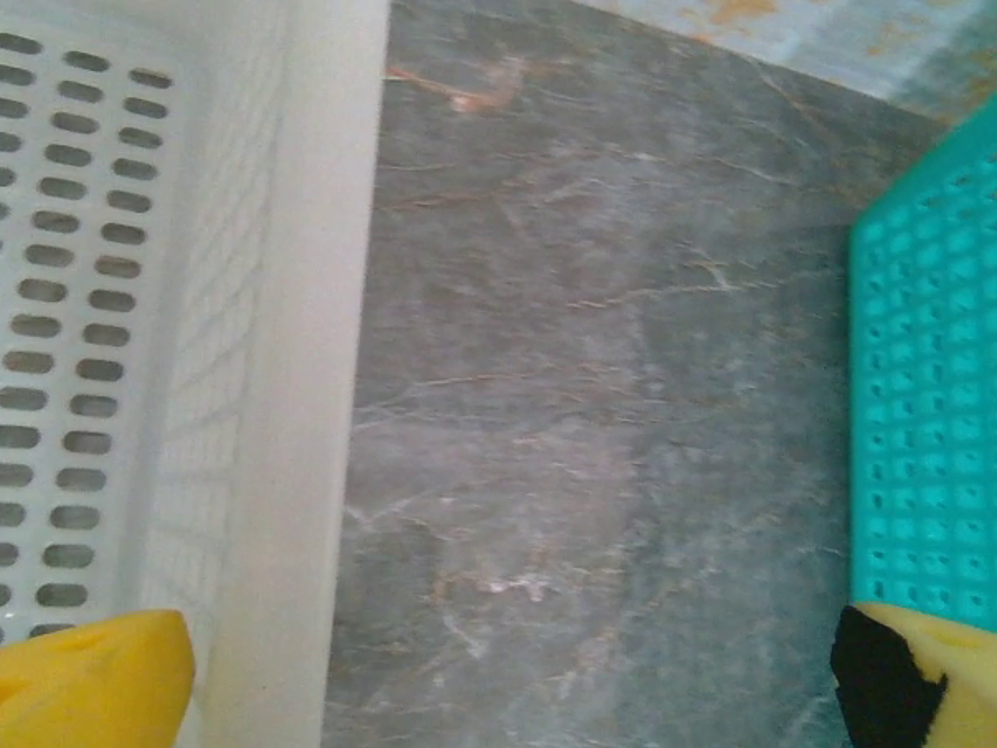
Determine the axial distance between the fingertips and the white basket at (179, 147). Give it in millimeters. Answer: Still 124 millimeters.
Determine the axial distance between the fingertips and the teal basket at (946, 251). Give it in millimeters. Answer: Still 153 millimeters.
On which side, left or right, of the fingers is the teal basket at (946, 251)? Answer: That's right.
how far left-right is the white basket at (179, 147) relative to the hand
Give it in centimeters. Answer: 9.5 centimeters left or so.
